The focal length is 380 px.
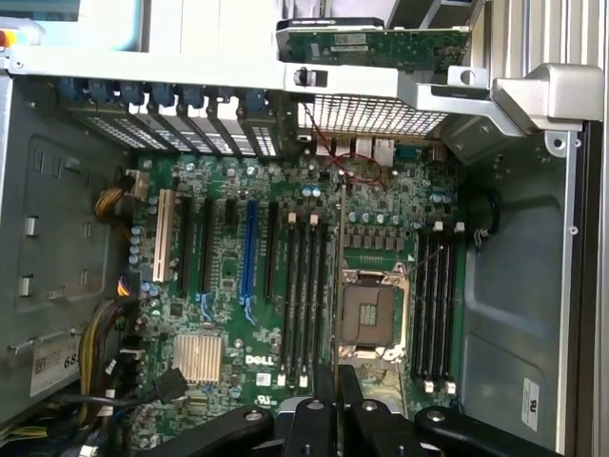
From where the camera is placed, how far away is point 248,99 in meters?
0.242

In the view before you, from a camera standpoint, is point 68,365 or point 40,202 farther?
point 68,365

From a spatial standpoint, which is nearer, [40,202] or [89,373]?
[40,202]

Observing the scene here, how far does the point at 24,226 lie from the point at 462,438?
0.264 metres

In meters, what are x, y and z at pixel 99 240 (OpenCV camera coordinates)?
(-0.175, 0.006, 0.320)

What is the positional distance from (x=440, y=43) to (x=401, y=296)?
0.225m

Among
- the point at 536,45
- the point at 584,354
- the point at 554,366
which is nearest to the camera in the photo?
the point at 584,354

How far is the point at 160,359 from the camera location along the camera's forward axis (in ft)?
1.169

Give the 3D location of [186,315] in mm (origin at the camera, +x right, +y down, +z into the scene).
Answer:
(-113, 79, 358)

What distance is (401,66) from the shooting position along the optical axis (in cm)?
34.2

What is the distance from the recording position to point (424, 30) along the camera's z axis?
295 millimetres

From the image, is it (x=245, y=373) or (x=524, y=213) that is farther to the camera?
(x=245, y=373)

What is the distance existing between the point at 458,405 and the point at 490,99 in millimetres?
274

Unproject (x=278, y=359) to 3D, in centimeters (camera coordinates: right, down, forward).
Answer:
(-2.4, 12.1, 35.7)

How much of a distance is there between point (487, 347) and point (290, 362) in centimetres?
17.3

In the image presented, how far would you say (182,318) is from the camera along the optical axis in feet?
1.175

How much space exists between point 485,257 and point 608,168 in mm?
138

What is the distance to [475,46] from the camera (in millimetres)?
391

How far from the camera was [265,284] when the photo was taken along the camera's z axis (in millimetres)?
354

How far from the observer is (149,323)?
35.7cm

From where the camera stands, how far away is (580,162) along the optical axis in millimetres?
211

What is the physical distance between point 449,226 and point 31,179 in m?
0.334

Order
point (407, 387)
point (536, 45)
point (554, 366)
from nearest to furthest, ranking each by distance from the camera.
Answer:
point (554, 366), point (407, 387), point (536, 45)
